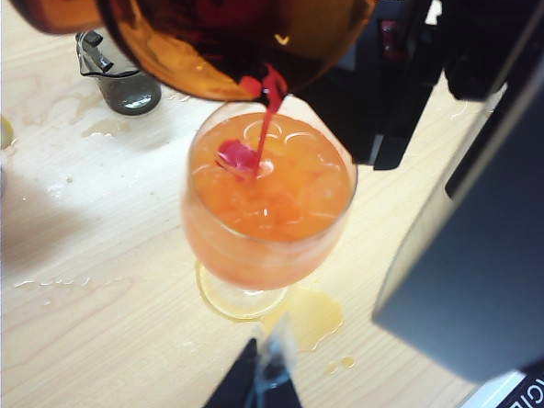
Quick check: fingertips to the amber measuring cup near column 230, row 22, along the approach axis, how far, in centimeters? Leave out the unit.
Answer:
4.6
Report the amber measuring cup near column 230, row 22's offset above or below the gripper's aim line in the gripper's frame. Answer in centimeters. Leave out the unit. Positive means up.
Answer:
6.5
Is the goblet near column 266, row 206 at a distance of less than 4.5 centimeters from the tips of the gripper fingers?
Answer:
no
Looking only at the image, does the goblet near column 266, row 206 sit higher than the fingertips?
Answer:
yes
